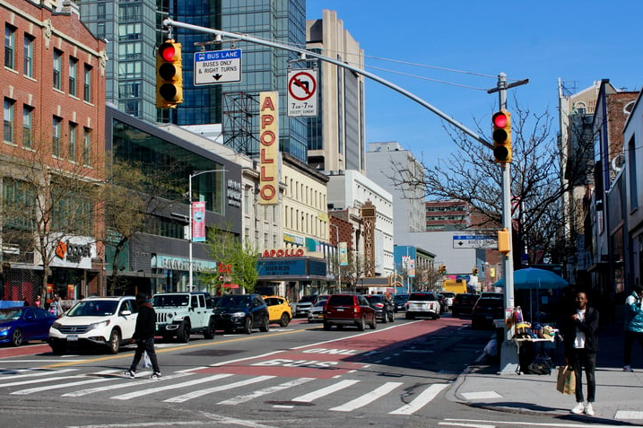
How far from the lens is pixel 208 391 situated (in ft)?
47.7

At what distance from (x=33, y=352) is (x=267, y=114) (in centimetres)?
4476

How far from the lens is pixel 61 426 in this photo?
33.8 ft

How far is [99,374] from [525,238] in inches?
833

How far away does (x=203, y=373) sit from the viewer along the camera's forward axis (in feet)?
58.3

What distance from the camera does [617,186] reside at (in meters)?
51.5

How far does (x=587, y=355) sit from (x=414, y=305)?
129 feet

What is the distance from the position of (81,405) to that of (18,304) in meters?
25.8

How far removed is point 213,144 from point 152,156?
1698 cm

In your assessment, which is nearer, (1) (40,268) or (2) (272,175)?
(1) (40,268)

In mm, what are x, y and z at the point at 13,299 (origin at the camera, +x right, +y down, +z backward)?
(-15260, 4214, -39181)

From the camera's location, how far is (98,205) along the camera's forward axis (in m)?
38.5

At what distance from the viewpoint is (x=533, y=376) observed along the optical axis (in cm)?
1719

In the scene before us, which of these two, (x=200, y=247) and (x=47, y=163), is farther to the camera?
(x=200, y=247)

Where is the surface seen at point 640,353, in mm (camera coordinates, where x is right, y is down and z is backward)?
(9627, 4192, -23899)

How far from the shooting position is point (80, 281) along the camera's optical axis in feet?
149

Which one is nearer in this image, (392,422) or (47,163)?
(392,422)

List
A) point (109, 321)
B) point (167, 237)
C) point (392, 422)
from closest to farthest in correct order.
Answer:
point (392, 422)
point (109, 321)
point (167, 237)

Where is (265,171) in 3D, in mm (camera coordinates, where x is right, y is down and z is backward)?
(-5019, -3804, -71495)

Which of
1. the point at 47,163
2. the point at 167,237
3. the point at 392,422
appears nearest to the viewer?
the point at 392,422

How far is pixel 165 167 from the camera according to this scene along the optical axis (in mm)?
54742

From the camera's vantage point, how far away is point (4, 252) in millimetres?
34743

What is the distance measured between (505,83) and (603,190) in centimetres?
4653
